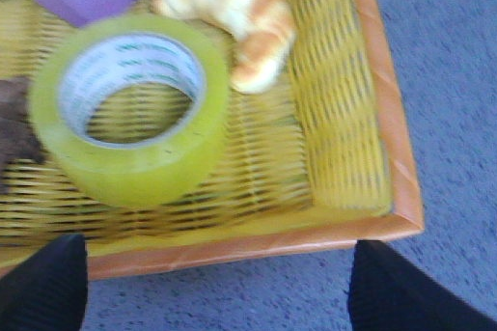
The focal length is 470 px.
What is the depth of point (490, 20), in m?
0.354
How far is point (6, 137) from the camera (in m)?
0.271
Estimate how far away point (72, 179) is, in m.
0.259
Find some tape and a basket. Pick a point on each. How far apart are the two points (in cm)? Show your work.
Tape: pixel (115, 54), depth: about 28.8 cm
Basket: pixel (315, 175), depth: about 28.0 cm
Offset across the image: about 14.0 cm
Depth offset = 28.8 - 28.0 = 0.8 cm
Distance = sqrt(offset across the image^2 + depth offset^2) = sqrt(14.0^2 + 0.8^2) = 14.0 cm
